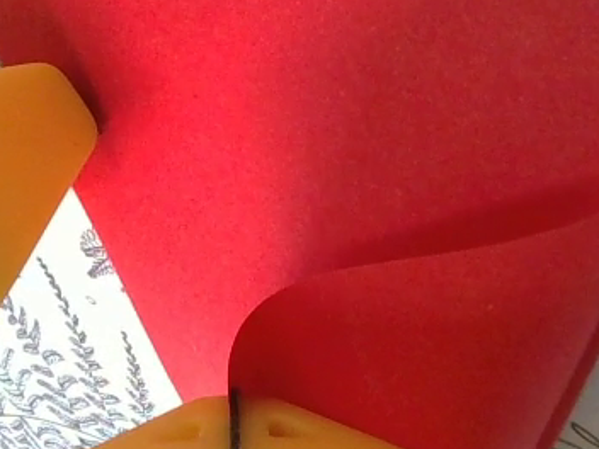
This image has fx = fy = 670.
Q1. From where this photo was taken, how far away is the point at [116, 230]?
(A) 2.9 inches (B) 7.1 inches (C) 4.6 inches (D) 1.9 inches
A1. (C) 4.6 inches

Q2. Estimate the true distance between the point at [388, 388] and the point at [106, 41].
(A) 2.5 inches (B) 4.4 inches (C) 1.4 inches
A2. (A) 2.5 inches

Q3. Estimate how far from the lens the point at [388, 388] is.
(A) 3.3 inches (B) 1.0 inches (C) 1.8 inches
A3. (A) 3.3 inches

Q4. am i right that the point at [194, 329] is further from camera than the point at [465, 312]
(A) Yes (B) No
A4. (A) Yes

Q5. please estimate depth for the point at [164, 87]
(A) 2.1 inches (B) 3.6 inches (C) 6.4 inches (D) 11.3 inches
A5. (B) 3.6 inches

Q6. What's the depth of the point at [285, 99] in this frame?
(A) 2.3 inches (B) 3.2 inches
A6. (B) 3.2 inches

Q7. From the camera's point of view, is the point at [106, 41] more than 6 inches away?
(A) No (B) Yes
A7. (A) No

